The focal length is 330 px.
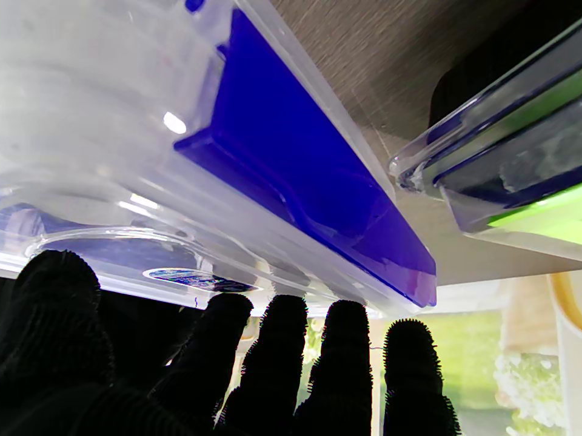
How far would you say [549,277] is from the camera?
36.6 cm

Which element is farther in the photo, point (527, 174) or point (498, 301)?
point (498, 301)

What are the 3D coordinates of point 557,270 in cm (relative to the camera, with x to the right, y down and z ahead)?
(25.8, 5.3, 35.9)

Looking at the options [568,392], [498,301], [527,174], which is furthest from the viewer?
[498,301]

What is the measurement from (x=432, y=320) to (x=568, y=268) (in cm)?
15.5

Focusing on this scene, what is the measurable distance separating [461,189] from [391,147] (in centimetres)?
7.4

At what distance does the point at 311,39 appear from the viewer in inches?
4.44

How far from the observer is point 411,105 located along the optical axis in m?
0.141

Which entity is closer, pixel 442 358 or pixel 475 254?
pixel 475 254

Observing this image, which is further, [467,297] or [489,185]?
[467,297]

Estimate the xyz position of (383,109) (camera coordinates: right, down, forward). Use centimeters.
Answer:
(3.7, -4.4, 14.5)

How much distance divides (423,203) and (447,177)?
0.137 m

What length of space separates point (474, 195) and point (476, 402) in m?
0.361

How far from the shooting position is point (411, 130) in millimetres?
158

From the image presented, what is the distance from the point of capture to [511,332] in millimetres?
370

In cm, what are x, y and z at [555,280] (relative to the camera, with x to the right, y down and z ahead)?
(25.8, 6.3, 36.1)

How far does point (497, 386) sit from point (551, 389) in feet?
0.152

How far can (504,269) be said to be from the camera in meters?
0.373

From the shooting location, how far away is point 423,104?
14.0 cm

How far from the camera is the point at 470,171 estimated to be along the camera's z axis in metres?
0.098

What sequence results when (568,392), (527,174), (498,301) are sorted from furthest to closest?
(498,301) → (568,392) → (527,174)

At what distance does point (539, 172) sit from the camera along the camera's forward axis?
0.292 ft

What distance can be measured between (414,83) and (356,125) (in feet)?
0.101
